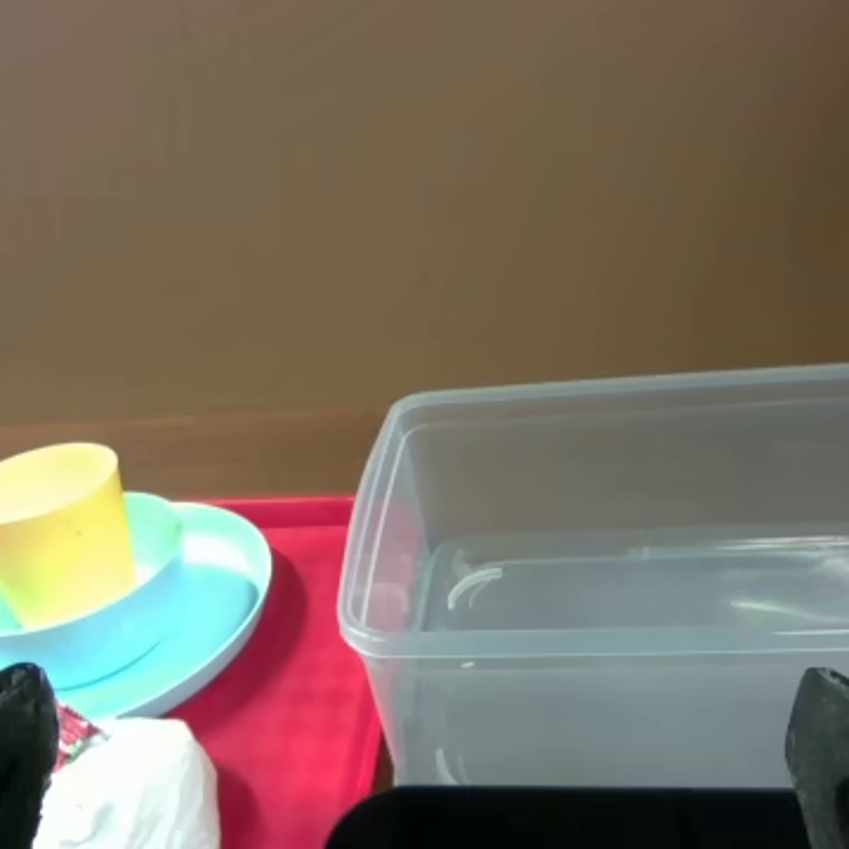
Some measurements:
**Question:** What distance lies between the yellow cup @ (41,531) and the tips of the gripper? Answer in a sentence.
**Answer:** The straight-line distance between the gripper tips and the yellow cup @ (41,531) is 296 mm.

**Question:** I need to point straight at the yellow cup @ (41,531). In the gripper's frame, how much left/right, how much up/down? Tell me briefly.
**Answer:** You'd move 170 mm to the left and 114 mm down.

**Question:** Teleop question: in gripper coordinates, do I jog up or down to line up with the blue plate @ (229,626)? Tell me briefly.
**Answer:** Move the gripper down.

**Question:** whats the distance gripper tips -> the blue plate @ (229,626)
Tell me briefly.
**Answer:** The blue plate @ (229,626) sits 306 mm from the gripper's fingertips.

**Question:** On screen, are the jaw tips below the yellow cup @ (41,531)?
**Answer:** Yes.

